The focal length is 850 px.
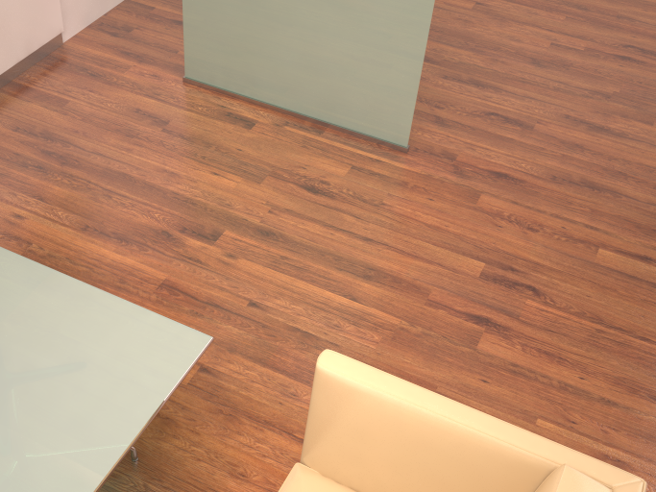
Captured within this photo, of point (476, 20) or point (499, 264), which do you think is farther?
point (476, 20)

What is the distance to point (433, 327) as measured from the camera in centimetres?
349

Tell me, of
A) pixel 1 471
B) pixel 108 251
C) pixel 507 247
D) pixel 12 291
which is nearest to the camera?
pixel 1 471

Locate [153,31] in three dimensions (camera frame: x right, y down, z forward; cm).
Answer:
(-105, -129, 509)

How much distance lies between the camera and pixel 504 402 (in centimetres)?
323

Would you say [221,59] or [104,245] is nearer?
[104,245]

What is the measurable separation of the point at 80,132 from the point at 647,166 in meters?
2.88

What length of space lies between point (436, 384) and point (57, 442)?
1.53 metres

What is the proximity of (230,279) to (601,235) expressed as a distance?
1.72m

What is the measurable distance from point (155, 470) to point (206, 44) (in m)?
2.46

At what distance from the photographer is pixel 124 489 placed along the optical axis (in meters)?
2.79

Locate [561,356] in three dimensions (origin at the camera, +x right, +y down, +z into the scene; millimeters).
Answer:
(919, 441, 3428)

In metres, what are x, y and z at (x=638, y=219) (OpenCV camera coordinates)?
(1.45, -0.12, 4.12)

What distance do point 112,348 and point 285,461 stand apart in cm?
79

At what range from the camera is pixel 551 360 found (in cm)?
341

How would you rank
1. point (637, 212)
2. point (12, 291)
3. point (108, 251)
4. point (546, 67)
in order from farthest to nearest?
point (546, 67) → point (637, 212) → point (108, 251) → point (12, 291)

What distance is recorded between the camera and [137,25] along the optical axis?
202 inches

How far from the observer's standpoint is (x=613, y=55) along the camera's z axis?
17.3 feet

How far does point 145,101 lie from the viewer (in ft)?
14.9

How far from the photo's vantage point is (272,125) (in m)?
4.46

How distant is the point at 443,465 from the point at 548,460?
0.28 m

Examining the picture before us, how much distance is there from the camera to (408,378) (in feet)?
10.7

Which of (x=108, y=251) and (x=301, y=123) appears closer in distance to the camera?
(x=108, y=251)
